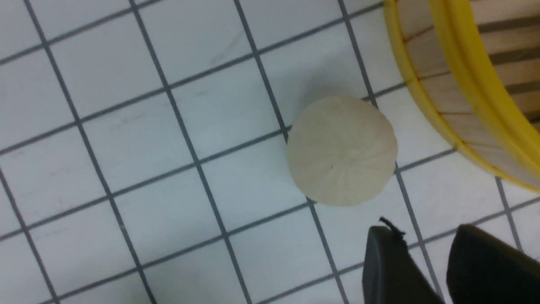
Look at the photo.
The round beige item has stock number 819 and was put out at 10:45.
Prompt: Give the depth of point <381, 258> relative to the camera.
Response: 9.7 cm

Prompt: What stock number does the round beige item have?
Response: Its stock number is 819.

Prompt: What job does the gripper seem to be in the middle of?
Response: Probably picking up the round beige item

Prompt: camera to the basket wall at <470, 79> distance pls
Response: 14.4 cm

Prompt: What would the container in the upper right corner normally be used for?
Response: Holding or carrying things

Prompt: Estimate depth: point <10, 6>.
Response: 19.9 cm

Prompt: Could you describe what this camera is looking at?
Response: A pale, round, bun-like item sits on a white surface with a grid of dark lines. Part of a yellow-rimmed container with brown slats shows in the upper right. Dark gripper fingers reach in from the lower right.

Prompt: How far from the camera would you say point <274, 187> is?
Response: 21.1 cm

